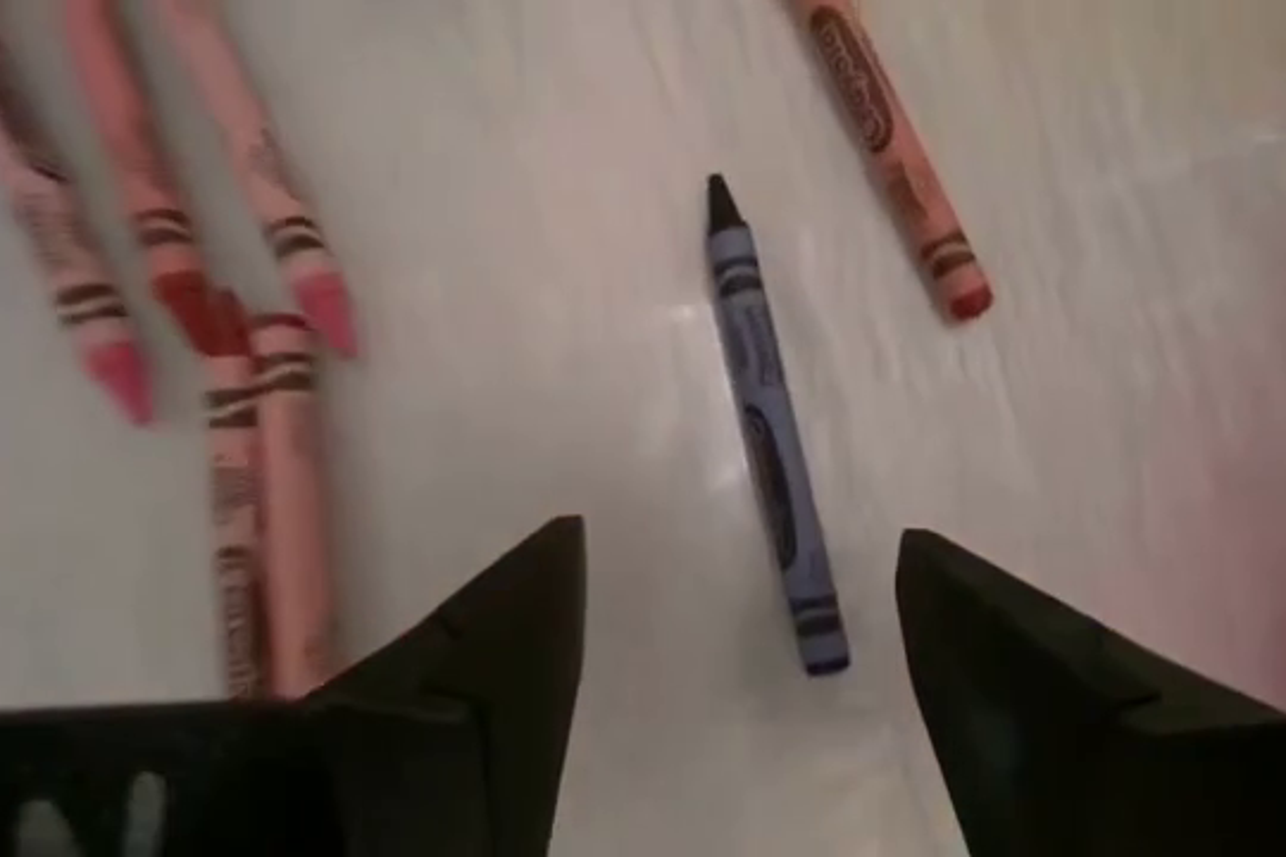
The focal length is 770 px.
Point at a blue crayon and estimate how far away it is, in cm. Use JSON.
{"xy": [768, 429], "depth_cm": 15.5}
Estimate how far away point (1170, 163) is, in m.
0.174
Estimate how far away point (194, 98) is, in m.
0.155
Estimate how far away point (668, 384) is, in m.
0.159
